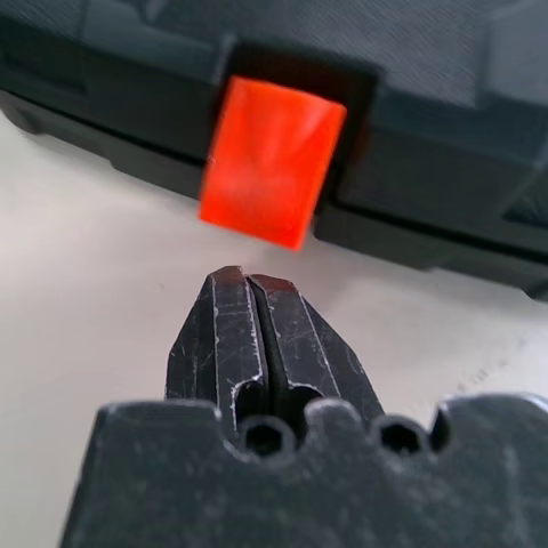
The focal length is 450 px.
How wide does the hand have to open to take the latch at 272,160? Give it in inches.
Maybe 1.2 inches.
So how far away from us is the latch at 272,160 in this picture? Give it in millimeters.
Somewhere near 109 millimeters.
